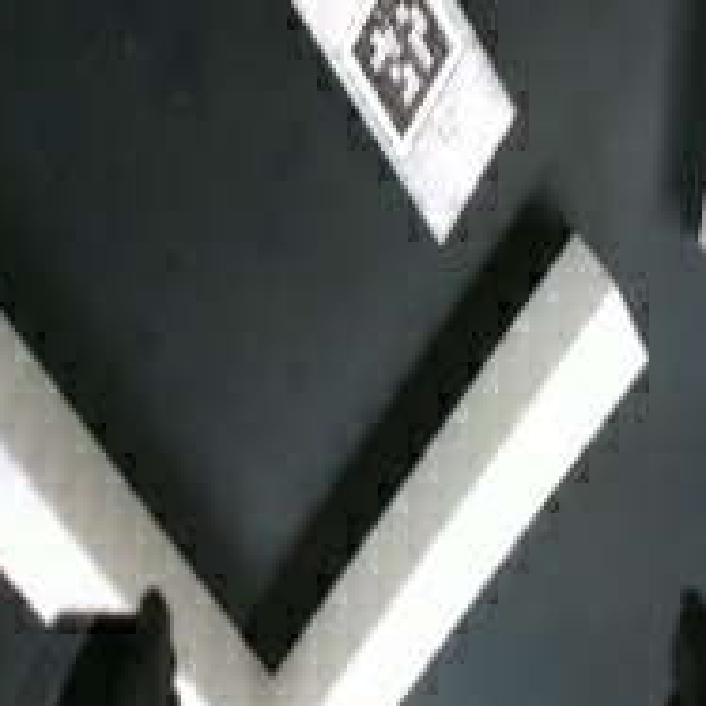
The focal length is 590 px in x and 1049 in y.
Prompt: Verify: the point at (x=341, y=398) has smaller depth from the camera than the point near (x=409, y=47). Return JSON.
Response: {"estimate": false}

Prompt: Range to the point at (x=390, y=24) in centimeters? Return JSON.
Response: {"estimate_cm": 15.7}

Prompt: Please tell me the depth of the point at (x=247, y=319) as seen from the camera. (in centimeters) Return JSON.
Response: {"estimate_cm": 20.4}

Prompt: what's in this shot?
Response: White angular bars meeting in a V on a dark surface, with a pale piece carrying a black and white square marker at the top and dark gripper tips at the lower edges.

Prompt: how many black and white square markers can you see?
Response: There is one marker.

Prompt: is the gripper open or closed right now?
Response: open

